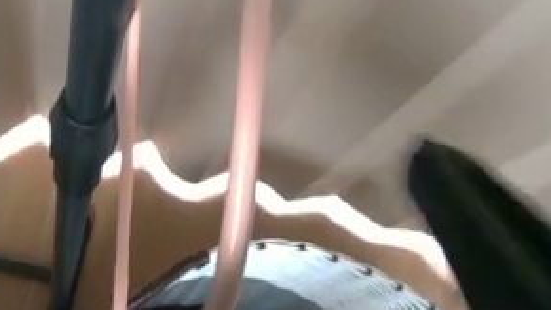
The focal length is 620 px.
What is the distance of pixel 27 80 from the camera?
2.685 ft

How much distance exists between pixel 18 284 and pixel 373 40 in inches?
25.39

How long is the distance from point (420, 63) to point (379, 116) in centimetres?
14.2

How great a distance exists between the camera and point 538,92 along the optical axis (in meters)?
0.811

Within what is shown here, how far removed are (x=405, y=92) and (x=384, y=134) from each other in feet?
0.393

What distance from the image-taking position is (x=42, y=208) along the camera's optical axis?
0.994 m

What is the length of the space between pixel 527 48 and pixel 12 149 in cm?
76.2

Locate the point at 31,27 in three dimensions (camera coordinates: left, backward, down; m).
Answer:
(0.290, -0.702, -0.153)

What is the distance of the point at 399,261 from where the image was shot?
1258 mm

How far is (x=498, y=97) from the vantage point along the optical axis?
32.54 inches

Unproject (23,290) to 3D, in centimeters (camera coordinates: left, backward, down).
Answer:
(40.2, -92.5, 21.7)

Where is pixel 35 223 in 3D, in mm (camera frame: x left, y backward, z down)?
(403, -980, 115)

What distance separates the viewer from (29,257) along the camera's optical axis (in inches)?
37.70

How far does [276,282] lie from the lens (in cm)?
78.8

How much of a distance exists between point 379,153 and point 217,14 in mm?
406

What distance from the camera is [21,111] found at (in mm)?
915

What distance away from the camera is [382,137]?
0.955 meters

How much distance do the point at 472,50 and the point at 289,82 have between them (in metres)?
0.211
